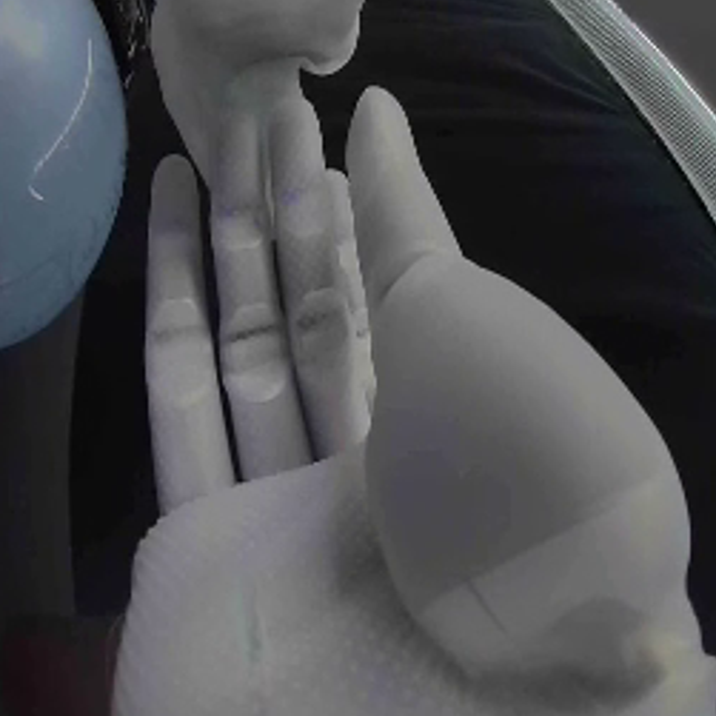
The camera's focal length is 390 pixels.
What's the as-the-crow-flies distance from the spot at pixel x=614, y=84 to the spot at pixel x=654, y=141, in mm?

It comes to 295mm.

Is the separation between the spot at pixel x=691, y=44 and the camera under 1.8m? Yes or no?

yes

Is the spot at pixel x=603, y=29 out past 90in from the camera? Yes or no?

no

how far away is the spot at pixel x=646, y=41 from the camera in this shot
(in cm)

The camera is 98.9cm from the spot at pixel x=646, y=41.

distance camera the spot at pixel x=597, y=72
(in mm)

About 1145mm from the camera.

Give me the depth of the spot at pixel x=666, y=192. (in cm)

About 91.0cm.

